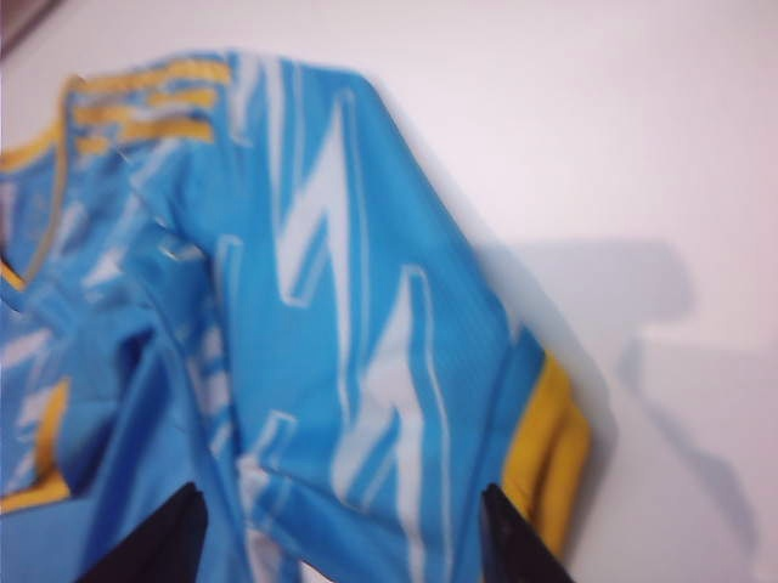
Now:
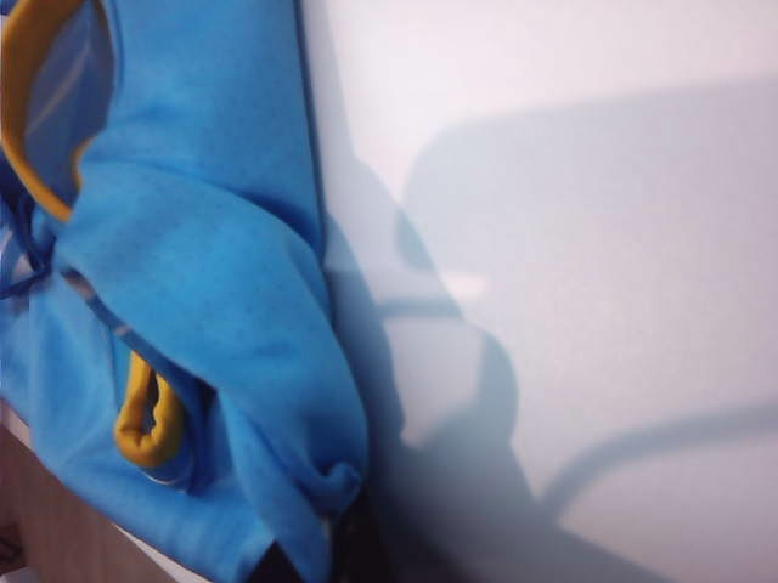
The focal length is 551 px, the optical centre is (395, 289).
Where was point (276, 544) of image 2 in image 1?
on the gripper
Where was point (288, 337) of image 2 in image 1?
out of view
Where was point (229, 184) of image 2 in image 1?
out of view
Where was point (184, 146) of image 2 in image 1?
out of view
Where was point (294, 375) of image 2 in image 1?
out of view
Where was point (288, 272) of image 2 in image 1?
out of view
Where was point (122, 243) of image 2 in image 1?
out of view
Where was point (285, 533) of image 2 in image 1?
on the gripper
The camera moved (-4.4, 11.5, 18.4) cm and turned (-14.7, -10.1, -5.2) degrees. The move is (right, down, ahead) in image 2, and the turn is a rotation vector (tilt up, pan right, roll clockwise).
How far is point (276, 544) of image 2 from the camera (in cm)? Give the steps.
In image 1: it moves with the camera, so can't triangulate
Depth by eye ~ 8.2 cm
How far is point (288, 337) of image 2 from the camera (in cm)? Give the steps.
In image 1: out of view, so can't triangulate
Depth by eye ~ 10.2 cm
